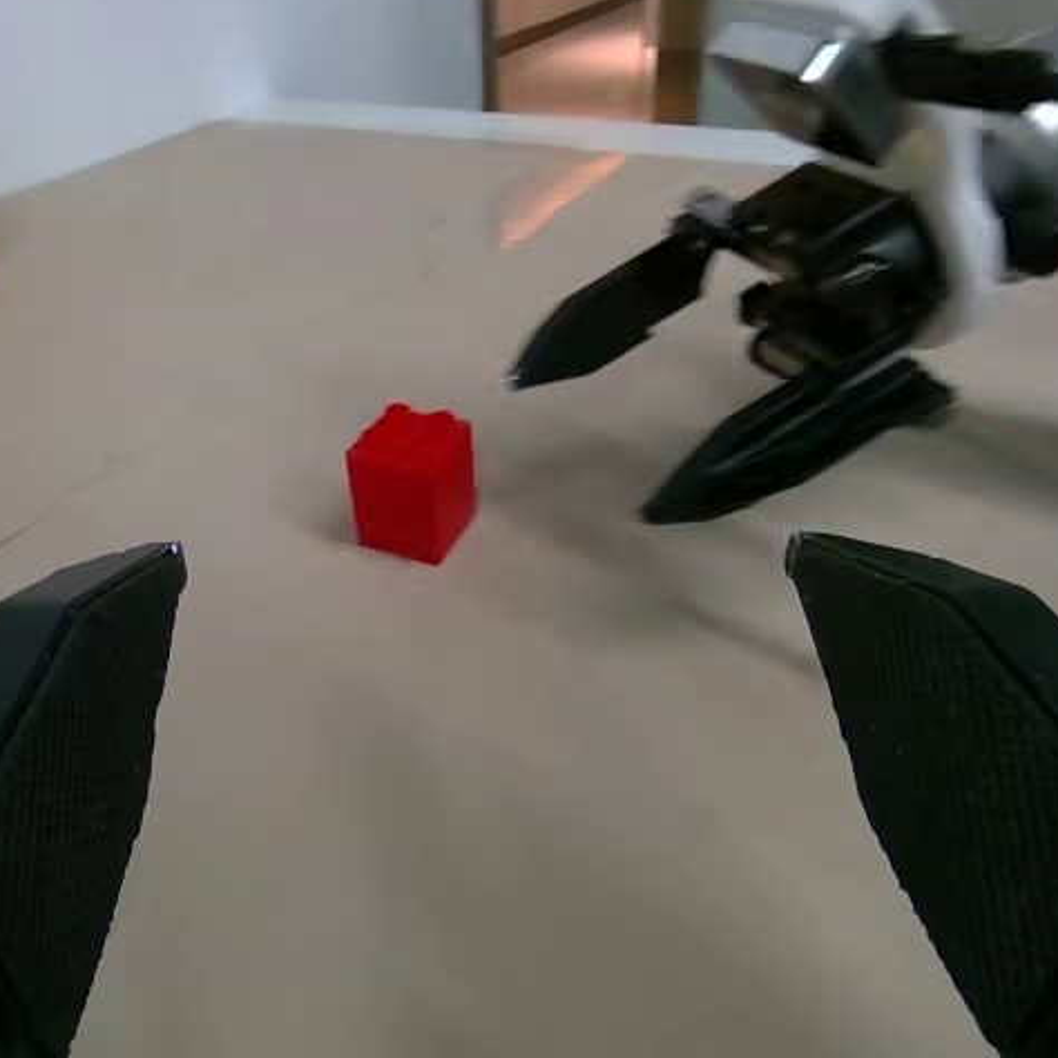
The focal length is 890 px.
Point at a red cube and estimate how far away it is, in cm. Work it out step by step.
Location: (414, 465)
Opposite edges: (412, 409), (412, 559)
Apparent span = 559 - 409 = 150 px
True span ~ 4.7 cm
Distance = focal length * true span / apparent span = 890 * 4.7 / 150 = 27.9 cm
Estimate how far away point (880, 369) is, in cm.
22.8
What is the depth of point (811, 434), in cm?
22.7
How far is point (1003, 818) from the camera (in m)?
0.067
